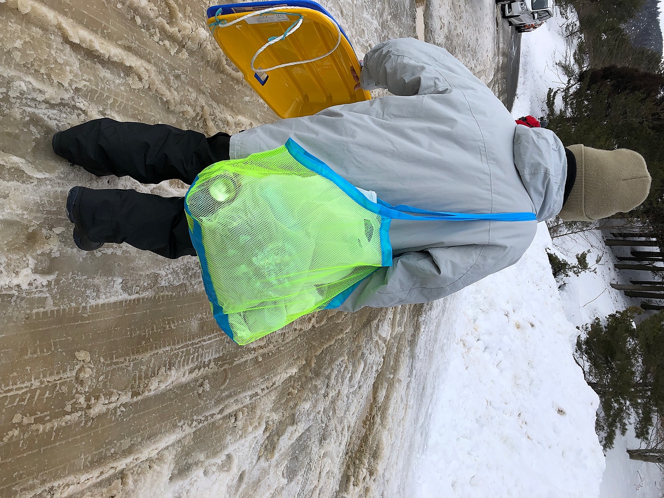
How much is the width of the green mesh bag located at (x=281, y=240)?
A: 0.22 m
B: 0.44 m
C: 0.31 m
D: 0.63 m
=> B: 0.44 m
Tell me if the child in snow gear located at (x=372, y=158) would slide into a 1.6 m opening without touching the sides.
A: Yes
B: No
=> A: Yes
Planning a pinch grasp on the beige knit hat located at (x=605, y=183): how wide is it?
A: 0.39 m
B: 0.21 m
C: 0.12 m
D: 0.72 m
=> B: 0.21 m
